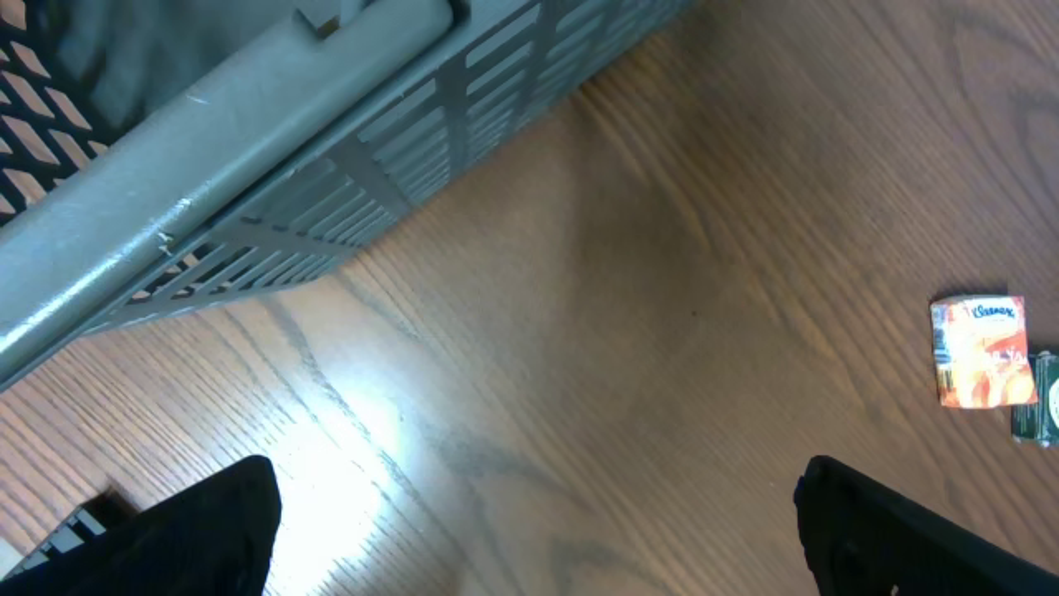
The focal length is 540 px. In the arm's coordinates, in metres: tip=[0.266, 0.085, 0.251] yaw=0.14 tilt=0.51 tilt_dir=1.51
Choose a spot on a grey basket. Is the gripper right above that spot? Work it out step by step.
Grey basket: pixel (240, 191)
Spot straight below the gripper: (487, 367)
Error right in the image ≈ -0.064 m
Error up in the image ≈ 0.060 m
Image right, in the arm's axes = (cos(yaw), sin(yaw)) = (cos(0.14), sin(0.14)) = (0.990, 0.140)
Image up, in the arm's axes = (-sin(yaw), cos(yaw)) = (-0.140, 0.990)
Move = error right × image right + error up × image up = -0.064 × (0.990, 0.140) + 0.060 × (-0.140, 0.990) = (-0.072, 0.050) m
New position = tip + move = (0.266, 0.085) + (-0.072, 0.050) = (0.194, 0.135) m
Distance to move = √((-0.072)² + 0.050²) = 0.088 m
Lined up (within 0.02 m)? 0.088 ≥ 0.02, so no
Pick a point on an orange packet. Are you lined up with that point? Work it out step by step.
Orange packet: pixel (980, 322)
Spot straight below the gripper: (487, 367)
Error right in the image ≈ 0.326 m
Error up in the image ≈ 0.034 m
Image right, in the arm's axes = (cos(yaw), sin(yaw)) = (cos(0.14), sin(0.14)) = (0.990, 0.140)
Image up, in the arm's axes = (-sin(yaw), cos(yaw)) = (-0.140, 0.990)
Move = error right × image right + error up × image up = 0.326 × (0.990, 0.140) + 0.034 × (-0.140, 0.990) = (0.318, 0.079) m
New position = tip + move = (0.266, 0.085) + (0.318, 0.079) = (0.584, 0.164) m
Distance to move = √(0.318² + 0.079²) = 0.328 m
Lined up (within 0.02 m)? 0.328 ≥ 0.02, so no
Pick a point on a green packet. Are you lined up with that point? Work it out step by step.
Green packet: pixel (1035, 419)
Spot straight below the gripper: (487, 367)
Error right in the image ≈ 0.379 m
Error up in the image ≈ -0.033 m
Image right, in the arm's axes = (cos(yaw), sin(yaw)) = (cos(0.14), sin(0.14)) = (0.990, 0.140)
Image up, in the arm's axes = (-sin(yaw), cos(yaw)) = (-0.140, 0.990)
Move = error right × image right + error up × image up = 0.379 × (0.990, 0.140) + (-0.033) × (-0.140, 0.990) = (0.380, 0.020) m
New position = tip + move = (0.266, 0.085) + (0.380, 0.020) = (0.646, 0.105) m
Distance to move = √(0.380² + 0.020²) = 0.381 m
Lined up (within 0.02 m)? 0.381 ≥ 0.02, so no
